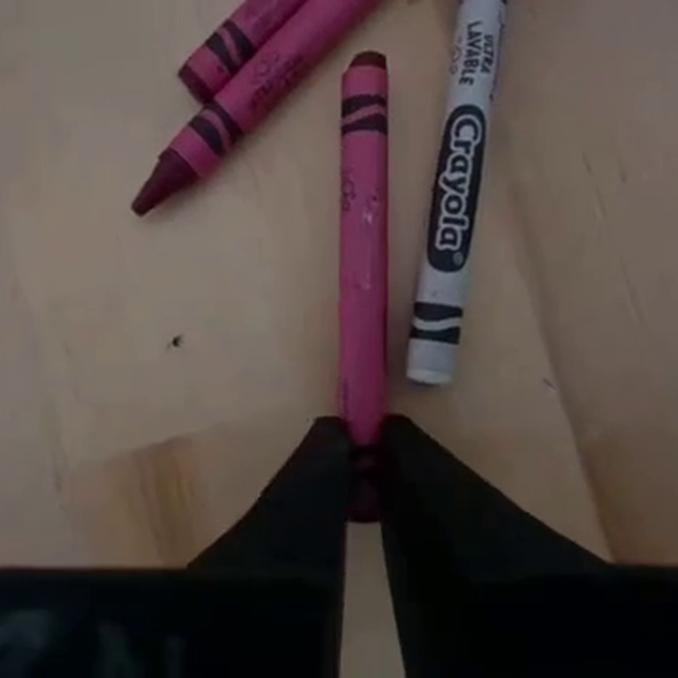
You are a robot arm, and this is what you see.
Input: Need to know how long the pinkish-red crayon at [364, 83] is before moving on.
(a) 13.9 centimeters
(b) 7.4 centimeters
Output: b
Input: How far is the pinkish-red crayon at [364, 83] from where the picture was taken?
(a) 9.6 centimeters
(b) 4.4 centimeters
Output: a
